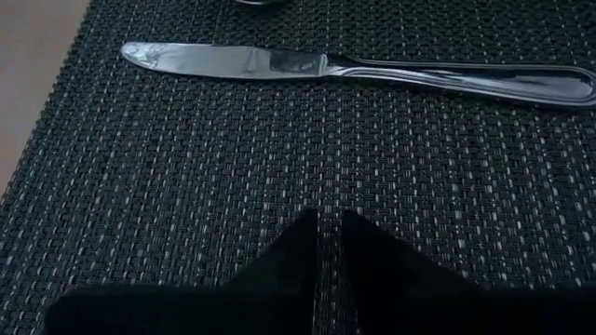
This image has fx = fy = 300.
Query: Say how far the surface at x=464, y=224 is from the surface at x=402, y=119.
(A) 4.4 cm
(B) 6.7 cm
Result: A
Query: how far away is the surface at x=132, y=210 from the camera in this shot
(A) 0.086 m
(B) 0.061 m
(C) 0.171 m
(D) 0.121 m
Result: D
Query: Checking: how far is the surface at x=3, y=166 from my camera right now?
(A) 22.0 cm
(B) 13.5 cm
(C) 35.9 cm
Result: B
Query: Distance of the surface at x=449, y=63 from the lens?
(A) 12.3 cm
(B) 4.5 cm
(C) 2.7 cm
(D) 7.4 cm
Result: A
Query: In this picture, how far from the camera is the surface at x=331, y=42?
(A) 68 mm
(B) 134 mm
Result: B
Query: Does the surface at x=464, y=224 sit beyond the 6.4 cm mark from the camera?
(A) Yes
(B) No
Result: A
